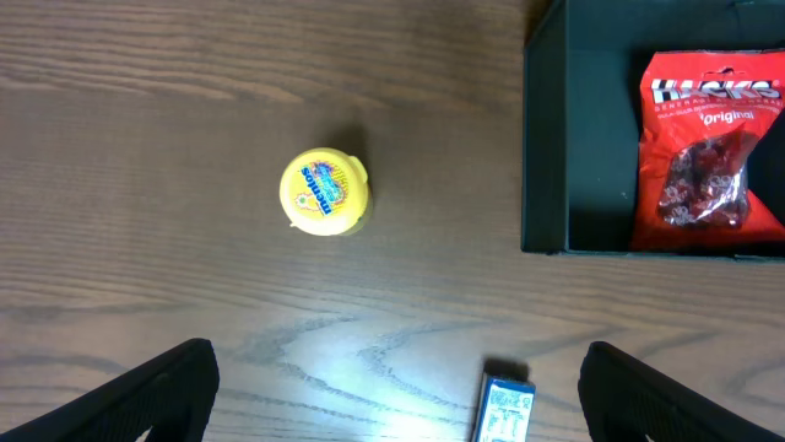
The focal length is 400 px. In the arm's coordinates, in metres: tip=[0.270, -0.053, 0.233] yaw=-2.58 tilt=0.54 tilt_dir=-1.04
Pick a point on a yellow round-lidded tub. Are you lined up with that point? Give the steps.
Yellow round-lidded tub: pixel (325, 192)
Where the gripper would land: (387, 285)
Gap right in the picture ≈ -0.039 m
Gap up in the picture ≈ 0.065 m
Picture right, in the arm's axes = (cos(yaw), sin(yaw)) = (cos(-2.58), sin(-2.58)) = (-0.846, -0.533)
Picture up, in the arm's axes = (-sin(yaw), cos(yaw)) = (0.533, -0.846)
Move = gap right × picture right + gap up × picture up = -0.039 × (-0.846, -0.533) + 0.065 × (0.533, -0.846) = (0.068, -0.034) m
Goal = tip + move = (0.270, -0.053) + (0.068, -0.034) = (0.338, -0.087) m
Distance to move = √(0.068² + (-0.034)²) = 0.076 m
Lined up (within 0.02 m)? 0.076 ≥ 0.02, so no
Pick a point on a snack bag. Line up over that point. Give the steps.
Snack bag: pixel (709, 91)
Where the gripper would land: (387, 285)
Gap right in the picture ≈ 0.245 m
Gap up in the picture ≈ 0.152 m
Picture right, in the arm's axes = (cos(yaw), sin(yaw)) = (cos(-2.58), sin(-2.58)) = (-0.846, -0.533)
Picture up, in the arm's axes = (-sin(yaw), cos(yaw)) = (0.533, -0.846)
Move = gap right × picture right + gap up × picture up = 0.245 × (-0.846, -0.533) + 0.152 × (0.533, -0.846) = (-0.126, -0.259) m
Goal = tip + move = (0.270, -0.053) + (-0.126, -0.259) = (0.144, -0.312) m
Distance to move = √((-0.126)² + (-0.259)²) = 0.288 m
Already lined up (within 0.02 m)? 0.288 ≥ 0.02, so no
